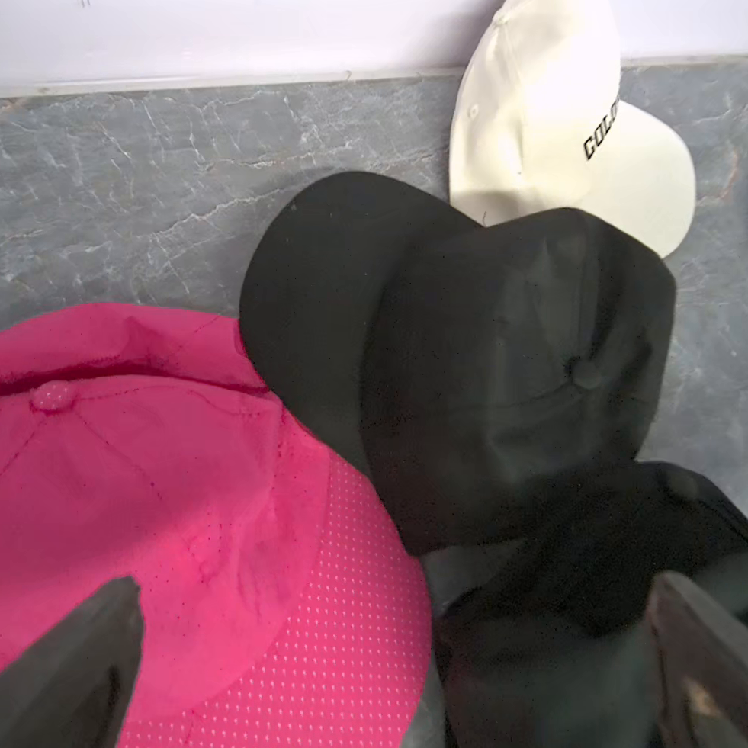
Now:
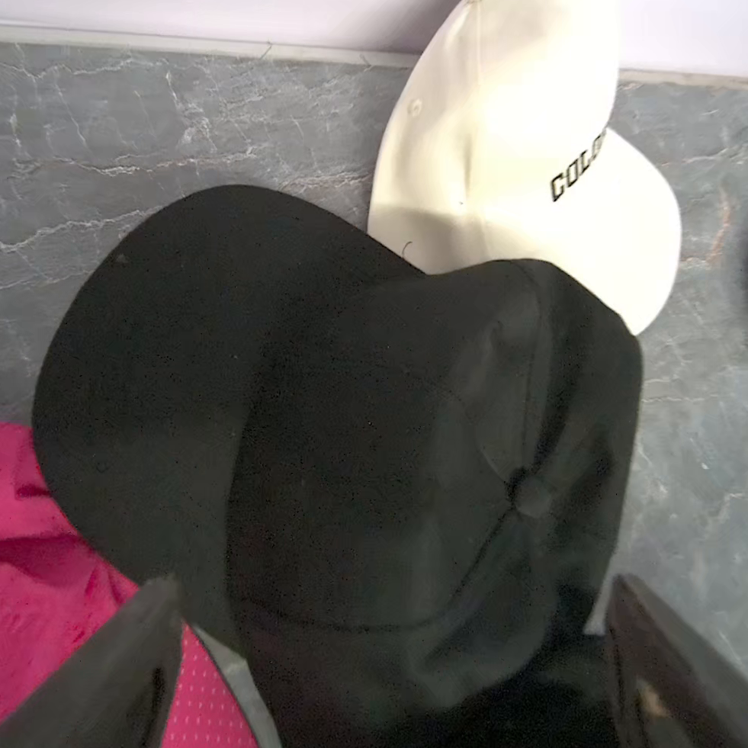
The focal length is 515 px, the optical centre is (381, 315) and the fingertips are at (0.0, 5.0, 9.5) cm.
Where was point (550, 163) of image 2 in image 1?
[580, 130]
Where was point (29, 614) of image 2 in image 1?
[258, 412]
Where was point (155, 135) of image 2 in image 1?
[282, 139]
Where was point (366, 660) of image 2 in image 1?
[455, 437]
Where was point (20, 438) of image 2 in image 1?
[231, 324]
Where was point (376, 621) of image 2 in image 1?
[463, 403]
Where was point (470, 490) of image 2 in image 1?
[534, 344]
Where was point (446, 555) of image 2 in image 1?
[516, 374]
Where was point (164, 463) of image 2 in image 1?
[321, 336]
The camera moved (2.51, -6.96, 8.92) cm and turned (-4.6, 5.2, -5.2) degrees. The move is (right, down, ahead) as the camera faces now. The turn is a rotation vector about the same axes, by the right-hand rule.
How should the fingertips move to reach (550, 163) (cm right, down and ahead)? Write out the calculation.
In image 1: (580, 130)
Lens distortion: small, but non-square pixels can throw off triangulation
Depth by eye ≈ 27.9 cm
Right of the camera ≈ 9.2 cm
Down from the camera ≈ -7.7 cm
Offset = (right, down, depth) - fingertips = (9.2, -7.7, 27.9) - (0.0, 5.0, 9.5) = (9.2, -12.7, 18.4) cm
If I closed now, would that point be between the fingertips? no
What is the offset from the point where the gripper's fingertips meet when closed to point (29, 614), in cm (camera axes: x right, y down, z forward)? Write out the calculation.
In image 1: (258, 412)
Lens distortion: small
Without the rotation = (258, 412) rotated by (4.6, -5.2, 5.2) degrees = (202, 358)
Shift in y = 358 - 614 = -256 px
Pixels from centre = 358 - 315 = 43 px
Depth = (focal length · move down - pixels from centre · move ahead) / shift = (515 · (-6.96) - 43 · 8.92) / (-256) = (-3584.4 - 383.56) / (-256) = -3967.96 / (-256) = 15.5 cm
Right of the camera ≈ -10.6 cm
Down from the camera ≈ 8.4 cm
Offset = (right, down, depth) - fingertips = (-10.6, 8.4, 15.5) - (0.0, 5.0, 9.5) = (-10.6, 3.4, 6.0) cm
If I closed now, would that point be between the fingertips? no
